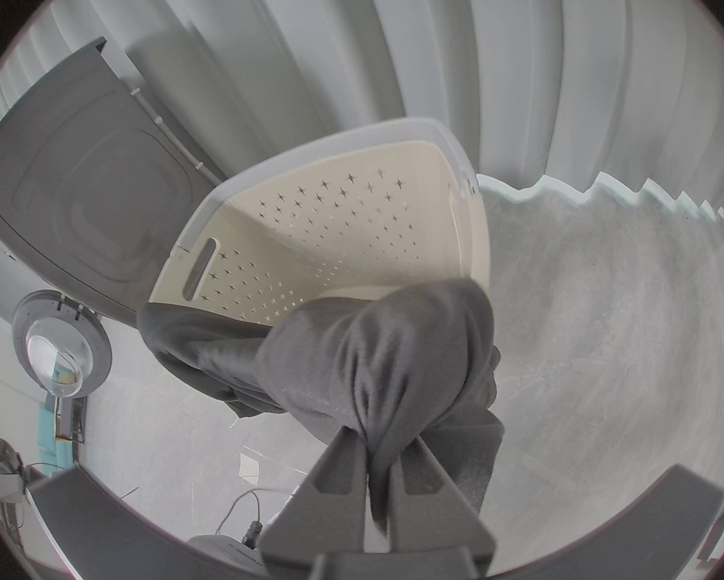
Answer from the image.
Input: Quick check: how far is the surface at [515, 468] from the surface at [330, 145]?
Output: 58.7 cm
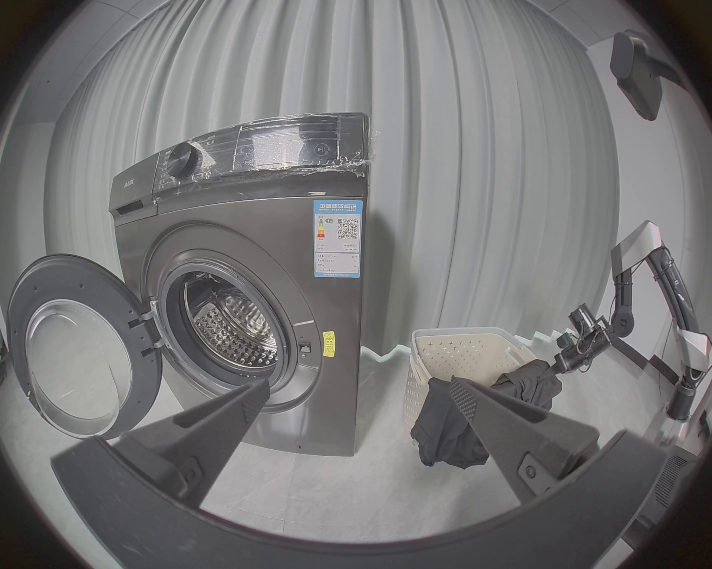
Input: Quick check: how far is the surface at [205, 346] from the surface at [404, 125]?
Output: 103.0 cm
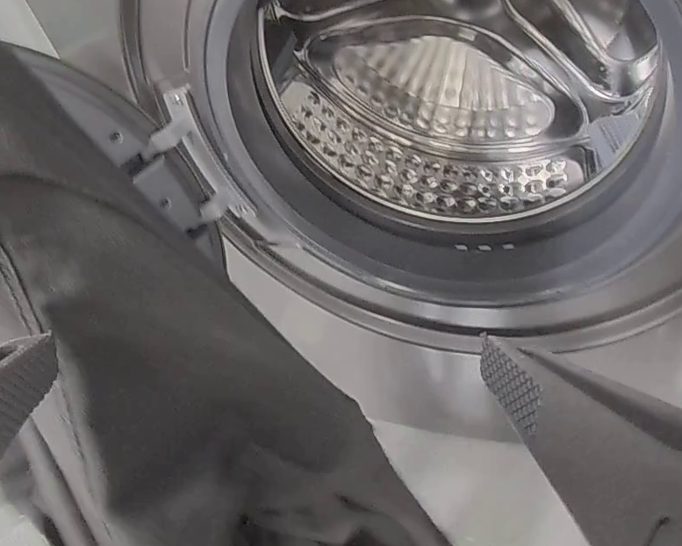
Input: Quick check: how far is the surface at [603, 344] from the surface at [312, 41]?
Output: 49.3 cm
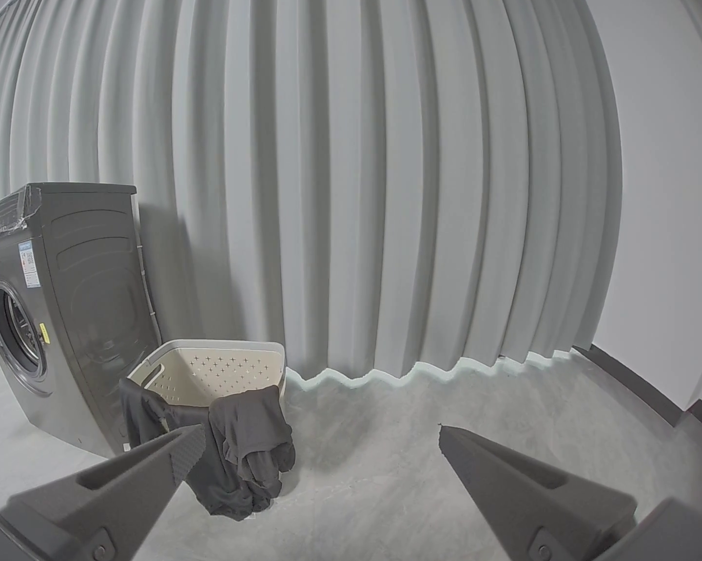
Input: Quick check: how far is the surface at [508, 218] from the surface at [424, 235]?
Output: 39.0 cm
